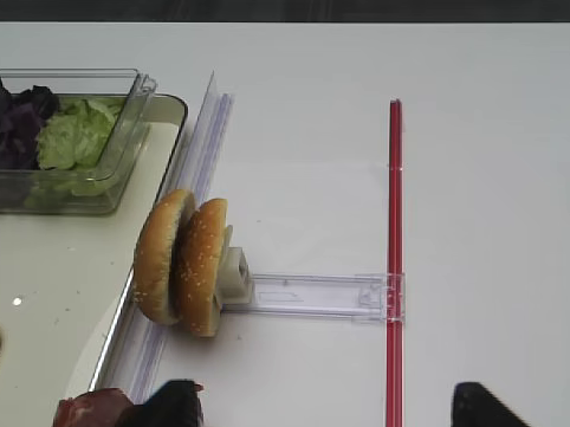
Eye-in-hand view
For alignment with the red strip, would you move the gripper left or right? Right.
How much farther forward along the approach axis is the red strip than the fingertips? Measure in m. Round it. 0.21 metres.
